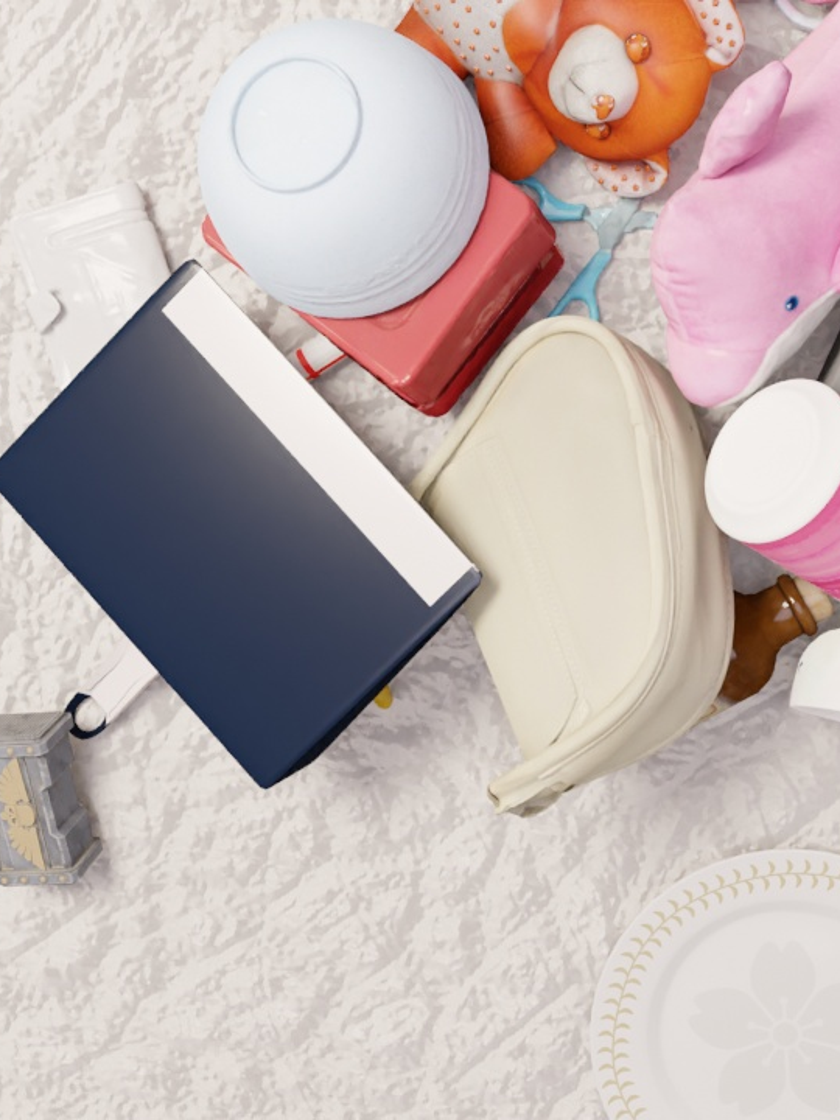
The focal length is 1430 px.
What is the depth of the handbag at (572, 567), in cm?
78.3
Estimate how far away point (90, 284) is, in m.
0.804
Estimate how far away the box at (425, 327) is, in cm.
77.7
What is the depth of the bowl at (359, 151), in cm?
70.1
